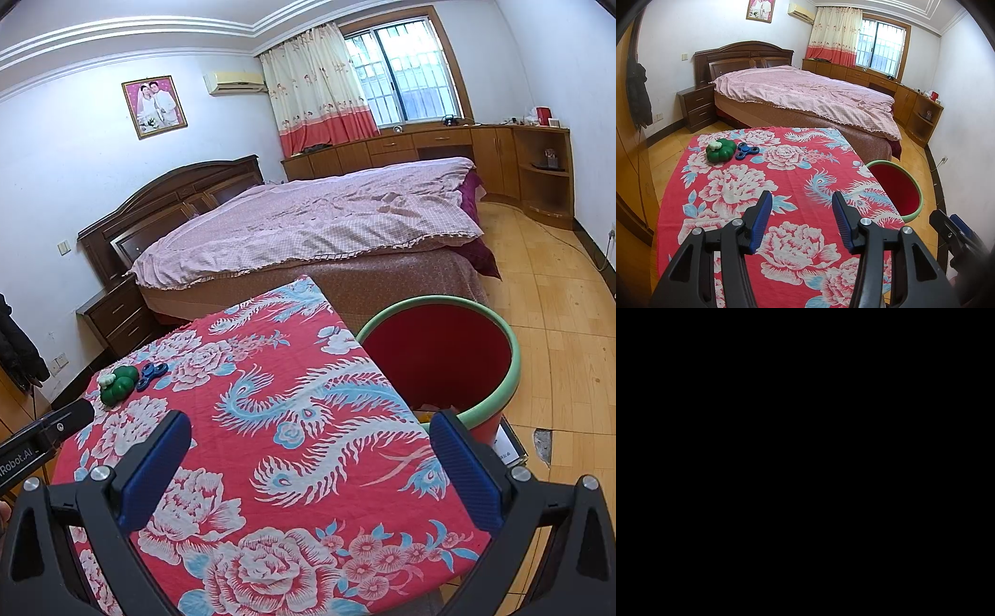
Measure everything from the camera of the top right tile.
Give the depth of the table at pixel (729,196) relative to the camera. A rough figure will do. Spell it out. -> two hundred seventy-three millimetres
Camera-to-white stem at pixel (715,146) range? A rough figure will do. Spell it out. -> three hundred thirty-four millimetres
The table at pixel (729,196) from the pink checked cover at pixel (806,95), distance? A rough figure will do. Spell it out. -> nine hundred eighty-nine millimetres
